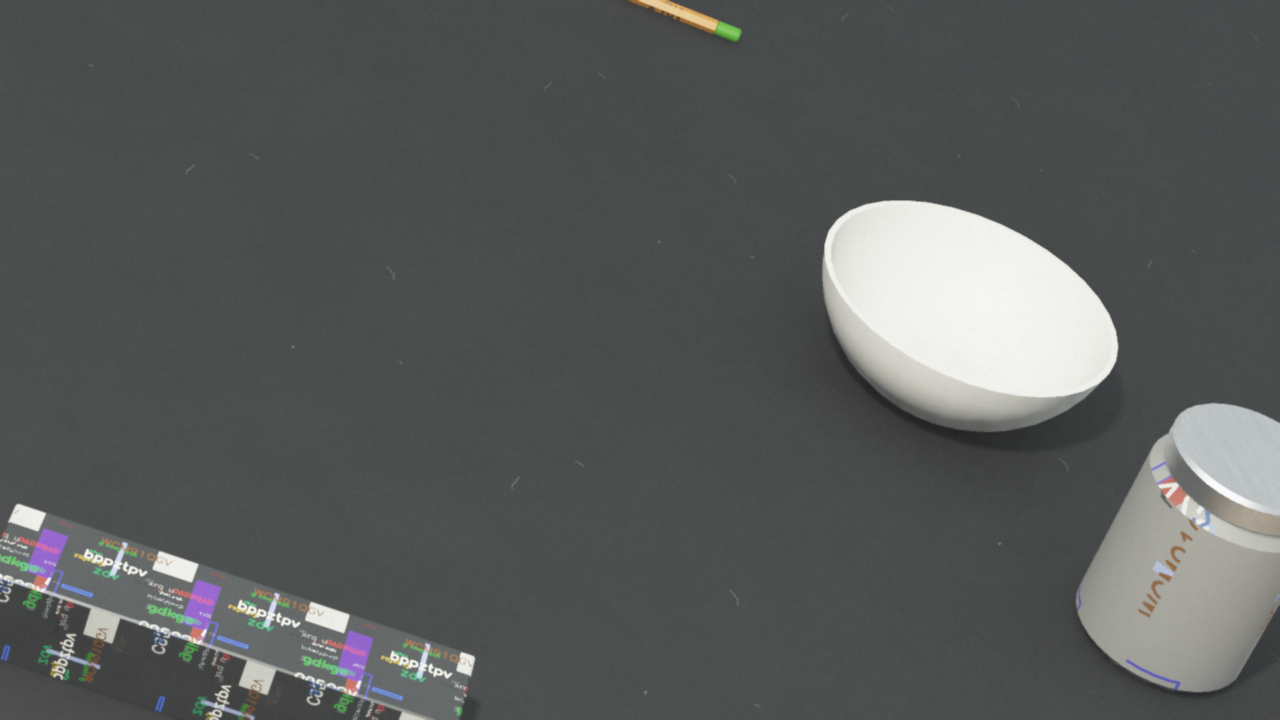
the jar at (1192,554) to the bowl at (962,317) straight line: 0.8 ft.
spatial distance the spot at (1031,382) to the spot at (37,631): 1.9 ft.
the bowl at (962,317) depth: 5.6 ft.
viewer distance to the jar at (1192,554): 4.9 ft.
